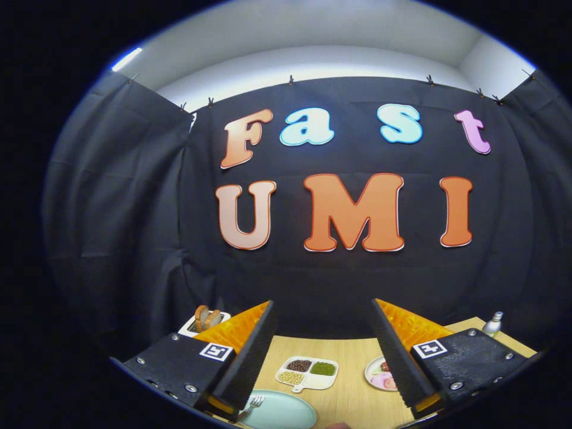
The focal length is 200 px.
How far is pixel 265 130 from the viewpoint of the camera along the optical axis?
0.806 meters

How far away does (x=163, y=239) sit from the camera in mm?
880

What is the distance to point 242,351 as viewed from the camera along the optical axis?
0.073 metres

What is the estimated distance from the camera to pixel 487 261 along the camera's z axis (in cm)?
45.2

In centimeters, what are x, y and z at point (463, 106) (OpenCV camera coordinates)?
(78.1, -61.8, 47.6)

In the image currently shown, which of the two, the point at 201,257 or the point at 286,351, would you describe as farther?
the point at 201,257

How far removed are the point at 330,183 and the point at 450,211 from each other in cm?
47.2

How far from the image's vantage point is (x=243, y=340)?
8.5cm

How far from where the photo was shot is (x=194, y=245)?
0.919 meters

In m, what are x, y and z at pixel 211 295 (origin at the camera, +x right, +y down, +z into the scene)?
(-0.422, 0.478, 0.912)

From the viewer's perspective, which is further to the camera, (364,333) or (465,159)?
(364,333)

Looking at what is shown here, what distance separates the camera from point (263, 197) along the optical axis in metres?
0.785

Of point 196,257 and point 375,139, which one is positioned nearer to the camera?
point 375,139

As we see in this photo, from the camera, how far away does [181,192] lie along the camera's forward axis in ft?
3.091

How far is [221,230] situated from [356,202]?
60.5 centimetres

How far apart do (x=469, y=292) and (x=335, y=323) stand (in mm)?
614

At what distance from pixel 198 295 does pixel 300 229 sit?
2.319 ft

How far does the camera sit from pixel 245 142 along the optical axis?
2.758 feet

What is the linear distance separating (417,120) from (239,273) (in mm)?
1082

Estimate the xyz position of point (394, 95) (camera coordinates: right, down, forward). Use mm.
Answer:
(436, -625, 609)

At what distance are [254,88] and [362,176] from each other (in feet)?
2.801
